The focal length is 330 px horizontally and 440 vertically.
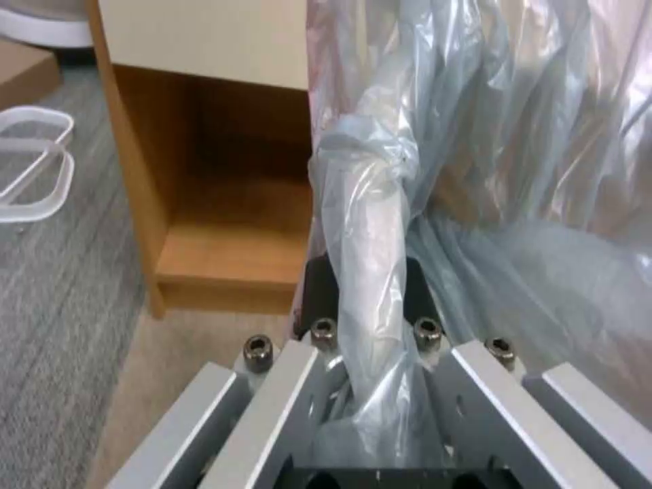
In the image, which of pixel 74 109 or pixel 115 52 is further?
pixel 74 109

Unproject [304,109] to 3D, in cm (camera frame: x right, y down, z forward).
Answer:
(-4.2, -19.7, 64.4)

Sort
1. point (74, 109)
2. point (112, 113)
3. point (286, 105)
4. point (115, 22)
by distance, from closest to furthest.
point (115, 22), point (112, 113), point (286, 105), point (74, 109)

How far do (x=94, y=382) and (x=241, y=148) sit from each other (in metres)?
0.367

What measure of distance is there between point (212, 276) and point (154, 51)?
0.220 metres

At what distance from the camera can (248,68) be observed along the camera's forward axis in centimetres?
29.9

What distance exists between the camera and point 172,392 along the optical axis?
41.5 centimetres

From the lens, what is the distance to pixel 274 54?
0.294 meters

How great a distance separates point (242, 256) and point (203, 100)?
0.280 m

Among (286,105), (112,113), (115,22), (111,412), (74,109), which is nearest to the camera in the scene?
(115,22)

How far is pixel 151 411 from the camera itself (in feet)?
1.312

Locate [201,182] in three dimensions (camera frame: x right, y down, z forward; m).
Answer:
(-0.207, -0.079, 0.549)

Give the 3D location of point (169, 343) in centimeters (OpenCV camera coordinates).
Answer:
(-21.4, 10.0, 45.2)

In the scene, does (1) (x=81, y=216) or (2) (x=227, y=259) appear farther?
(1) (x=81, y=216)

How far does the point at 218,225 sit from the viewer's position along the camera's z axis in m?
0.496

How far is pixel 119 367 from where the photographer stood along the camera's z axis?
424 mm

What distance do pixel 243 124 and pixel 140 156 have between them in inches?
11.88

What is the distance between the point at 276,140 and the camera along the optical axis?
66.1 cm

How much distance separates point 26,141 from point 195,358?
1.629 ft

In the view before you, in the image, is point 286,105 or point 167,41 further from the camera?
point 286,105

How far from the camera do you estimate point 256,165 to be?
1.976 feet

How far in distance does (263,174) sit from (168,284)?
218 millimetres

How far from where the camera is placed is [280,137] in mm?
665
